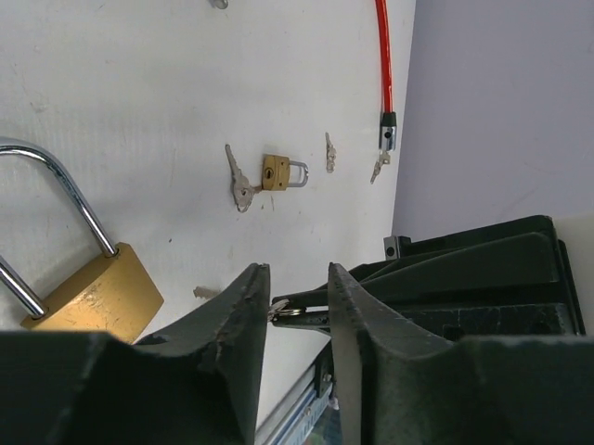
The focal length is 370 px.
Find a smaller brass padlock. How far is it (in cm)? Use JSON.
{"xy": [277, 166], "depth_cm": 30.5}
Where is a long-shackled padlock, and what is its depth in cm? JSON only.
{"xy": [112, 296], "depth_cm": 17.8}
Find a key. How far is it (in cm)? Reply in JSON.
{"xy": [244, 192], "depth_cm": 28.4}
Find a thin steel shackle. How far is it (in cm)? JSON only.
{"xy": [17, 147], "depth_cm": 14.3}
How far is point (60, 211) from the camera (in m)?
0.165
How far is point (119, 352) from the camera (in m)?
0.035
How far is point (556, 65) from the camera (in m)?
0.623
